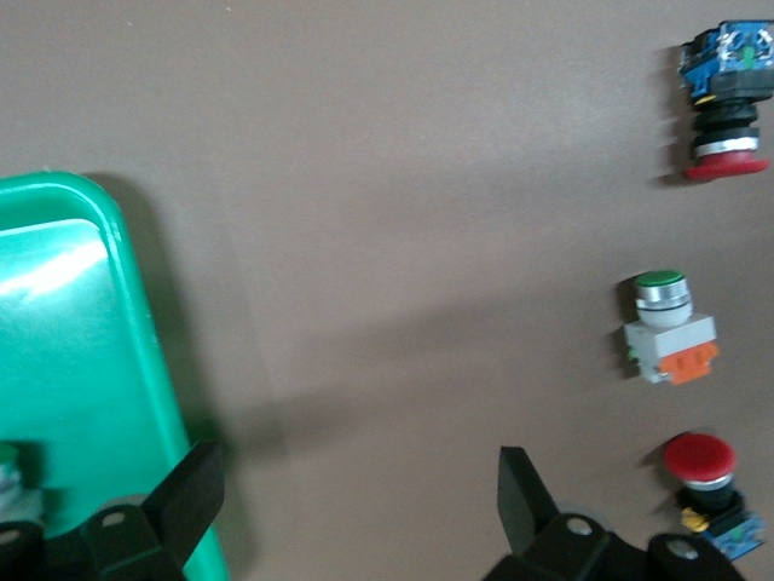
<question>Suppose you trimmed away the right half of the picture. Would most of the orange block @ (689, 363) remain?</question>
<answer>no</answer>
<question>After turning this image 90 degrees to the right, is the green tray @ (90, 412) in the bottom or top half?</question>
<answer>top</answer>
